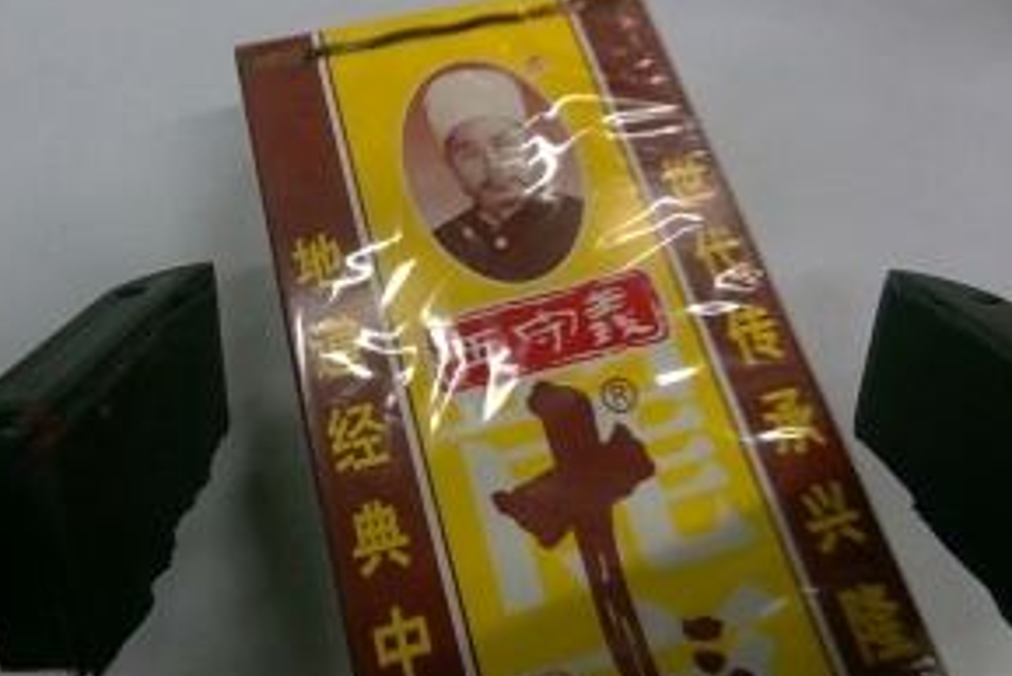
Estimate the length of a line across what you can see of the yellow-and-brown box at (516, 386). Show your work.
Real span ≈ 5.6 cm
Endpoints: (309, 427), (790, 334)
Apparent span = √((790 - 309)² + (427 - 334)²) = 490 px
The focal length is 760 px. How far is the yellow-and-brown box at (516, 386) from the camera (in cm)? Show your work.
Depth = focal length · real span / apparent span = 760 · 5.6 / 490 = 8.7 cm
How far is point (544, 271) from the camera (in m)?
0.091
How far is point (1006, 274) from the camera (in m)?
0.120
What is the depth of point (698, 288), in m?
0.091
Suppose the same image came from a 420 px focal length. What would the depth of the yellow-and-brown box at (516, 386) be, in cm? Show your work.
Depth = focal length · real span / apparent span = 420 · 5.6 / 490 = 4.8 cm
